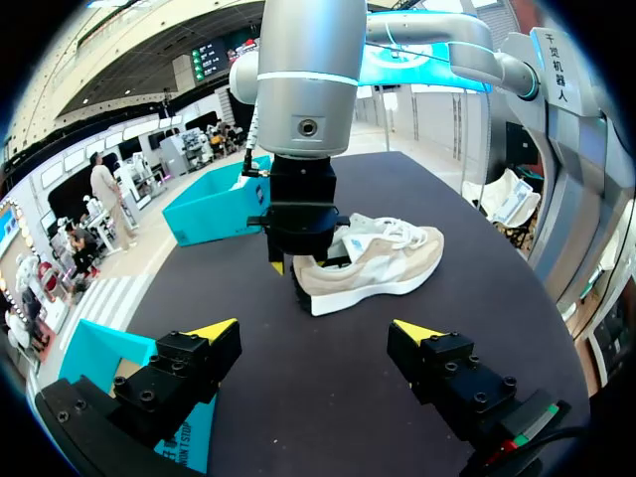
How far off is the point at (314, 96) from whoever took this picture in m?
Roughly 0.14 meters.
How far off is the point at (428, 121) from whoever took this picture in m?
Roughly 3.57 meters.
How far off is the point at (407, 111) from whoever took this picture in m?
Roughly 4.26 meters.
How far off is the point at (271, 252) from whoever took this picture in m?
Roughly 0.31 meters.
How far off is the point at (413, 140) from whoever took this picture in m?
Roughly 4.43 meters.
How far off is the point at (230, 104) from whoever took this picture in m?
Roughly 6.18 meters.
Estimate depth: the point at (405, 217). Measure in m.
I'd say 0.51 meters.
